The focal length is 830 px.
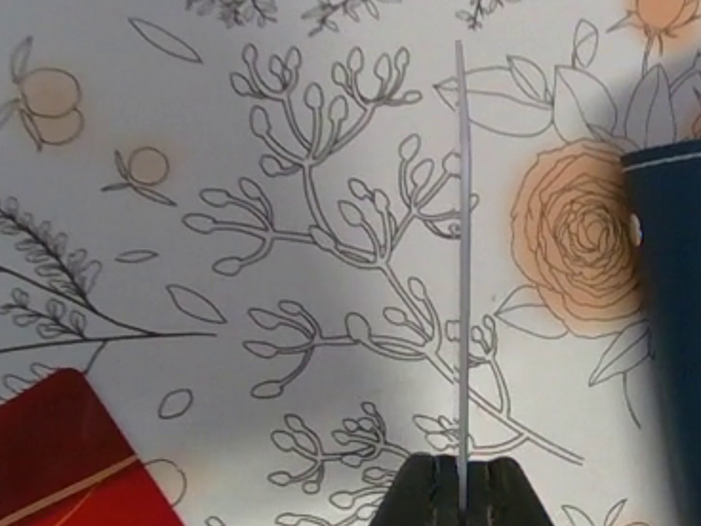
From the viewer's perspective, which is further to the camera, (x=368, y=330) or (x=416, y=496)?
(x=368, y=330)

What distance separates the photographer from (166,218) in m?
0.150

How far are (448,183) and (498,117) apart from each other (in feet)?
0.058

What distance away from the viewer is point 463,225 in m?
0.161

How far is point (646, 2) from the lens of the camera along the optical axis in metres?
0.172

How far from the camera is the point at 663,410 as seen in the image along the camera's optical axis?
163 millimetres

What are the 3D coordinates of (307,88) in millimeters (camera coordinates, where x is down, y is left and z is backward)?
(-33, 8, -156)

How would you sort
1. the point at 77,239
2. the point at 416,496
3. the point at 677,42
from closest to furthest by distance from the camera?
the point at 416,496
the point at 77,239
the point at 677,42

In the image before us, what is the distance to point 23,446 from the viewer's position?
0.144 m

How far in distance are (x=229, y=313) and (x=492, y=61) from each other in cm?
7.2

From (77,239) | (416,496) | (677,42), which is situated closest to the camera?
(416,496)

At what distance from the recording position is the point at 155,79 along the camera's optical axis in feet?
0.495

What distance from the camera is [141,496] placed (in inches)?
5.80

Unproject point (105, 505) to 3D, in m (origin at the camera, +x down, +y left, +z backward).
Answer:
(0.040, 0.040, -0.146)

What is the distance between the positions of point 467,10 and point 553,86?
2.4 centimetres

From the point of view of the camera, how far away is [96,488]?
0.146 metres

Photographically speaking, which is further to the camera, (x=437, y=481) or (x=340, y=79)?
(x=340, y=79)

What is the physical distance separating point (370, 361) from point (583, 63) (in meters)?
0.076

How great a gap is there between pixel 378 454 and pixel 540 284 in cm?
4.6

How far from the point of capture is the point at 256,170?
0.504 feet

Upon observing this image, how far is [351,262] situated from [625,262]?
0.192 ft

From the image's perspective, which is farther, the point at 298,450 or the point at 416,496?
the point at 298,450

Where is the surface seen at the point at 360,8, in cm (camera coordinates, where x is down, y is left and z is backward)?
(-5.0, -0.2, -15.9)
